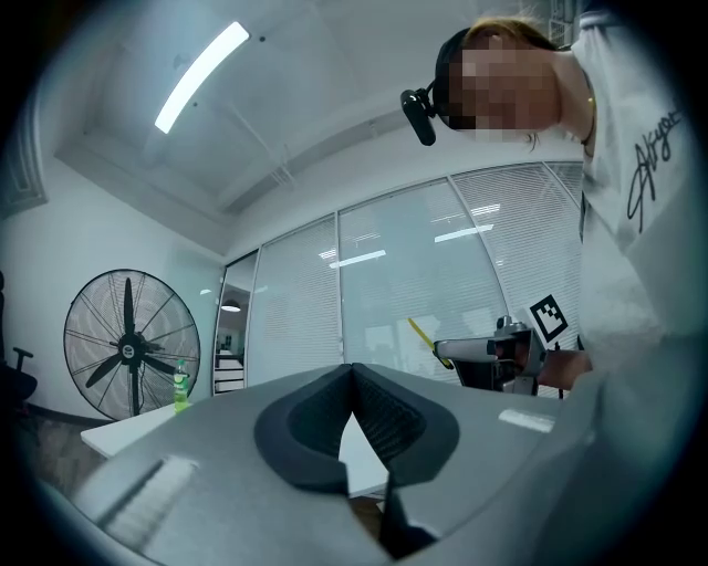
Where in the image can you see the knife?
(419, 332)

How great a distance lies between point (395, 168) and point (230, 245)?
270.8cm

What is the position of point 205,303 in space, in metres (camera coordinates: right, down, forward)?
(-2.107, 0.304, 1.884)

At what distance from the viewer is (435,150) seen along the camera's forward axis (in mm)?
1402

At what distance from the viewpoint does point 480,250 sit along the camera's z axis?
0.97m

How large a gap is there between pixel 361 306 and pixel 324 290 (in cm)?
36.0

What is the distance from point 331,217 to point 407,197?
2.509 ft

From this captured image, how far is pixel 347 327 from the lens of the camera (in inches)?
46.04

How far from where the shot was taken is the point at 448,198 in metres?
1.18

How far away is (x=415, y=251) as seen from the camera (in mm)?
1157

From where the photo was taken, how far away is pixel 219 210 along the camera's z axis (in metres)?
2.34

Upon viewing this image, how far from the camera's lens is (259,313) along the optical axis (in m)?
1.60

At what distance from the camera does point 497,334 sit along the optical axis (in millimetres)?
208

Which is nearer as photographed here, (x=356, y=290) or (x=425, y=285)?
(x=425, y=285)

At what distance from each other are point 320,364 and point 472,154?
238.9 cm

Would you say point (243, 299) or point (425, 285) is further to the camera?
point (243, 299)

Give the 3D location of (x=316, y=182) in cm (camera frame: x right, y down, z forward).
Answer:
(-48.5, -128.4, 194.4)

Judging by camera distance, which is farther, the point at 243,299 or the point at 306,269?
the point at 243,299
